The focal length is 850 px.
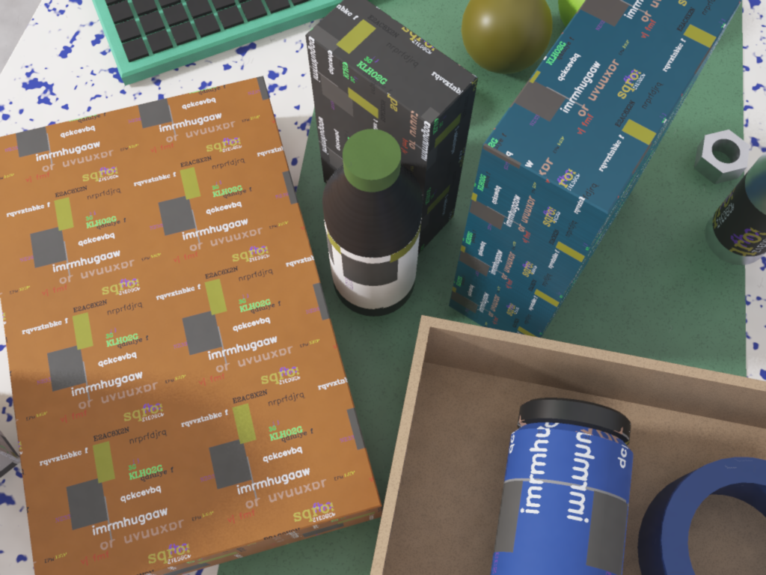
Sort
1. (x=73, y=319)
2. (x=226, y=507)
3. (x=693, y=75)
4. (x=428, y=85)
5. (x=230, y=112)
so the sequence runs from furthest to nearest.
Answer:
1. (x=230, y=112)
2. (x=73, y=319)
3. (x=226, y=507)
4. (x=428, y=85)
5. (x=693, y=75)

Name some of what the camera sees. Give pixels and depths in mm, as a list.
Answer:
- bottle (372, 224): 463 mm
- jar (565, 491): 465 mm

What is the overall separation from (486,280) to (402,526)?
0.528ft

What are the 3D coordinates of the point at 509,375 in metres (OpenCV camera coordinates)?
(0.083, 0.057, 0.555)

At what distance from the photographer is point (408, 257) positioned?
20.13 inches

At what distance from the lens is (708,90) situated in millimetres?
649

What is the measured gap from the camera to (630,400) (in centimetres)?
55.2

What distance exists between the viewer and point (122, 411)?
1.649 ft

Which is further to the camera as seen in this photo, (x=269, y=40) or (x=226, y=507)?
(x=269, y=40)

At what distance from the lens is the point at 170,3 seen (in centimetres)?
65.8

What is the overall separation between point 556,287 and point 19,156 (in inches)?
14.24

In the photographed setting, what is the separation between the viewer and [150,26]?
25.56 inches

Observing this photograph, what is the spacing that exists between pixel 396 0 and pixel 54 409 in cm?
40.5

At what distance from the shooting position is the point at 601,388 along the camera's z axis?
1.779 feet

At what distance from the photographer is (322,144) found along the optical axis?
0.57 metres

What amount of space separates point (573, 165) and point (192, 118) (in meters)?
0.30

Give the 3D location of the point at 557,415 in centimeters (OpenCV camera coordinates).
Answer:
(10.0, 7.3, 48.6)

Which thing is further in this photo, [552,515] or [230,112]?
[230,112]
